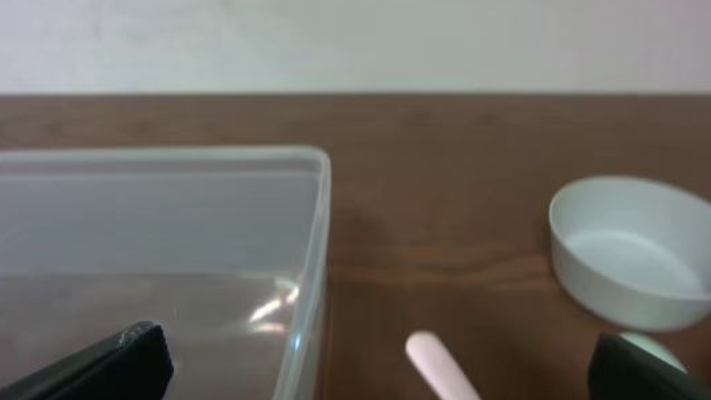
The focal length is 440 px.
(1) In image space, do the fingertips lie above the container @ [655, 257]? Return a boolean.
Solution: False.
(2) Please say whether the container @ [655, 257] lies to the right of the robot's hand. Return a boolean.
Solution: true
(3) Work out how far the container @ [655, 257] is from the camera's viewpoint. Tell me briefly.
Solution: The scene depth at the container @ [655, 257] is 32.4 centimetres.
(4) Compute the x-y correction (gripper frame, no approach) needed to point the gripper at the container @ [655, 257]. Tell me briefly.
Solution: Shift 20.9 centimetres right and 10.0 centimetres down.
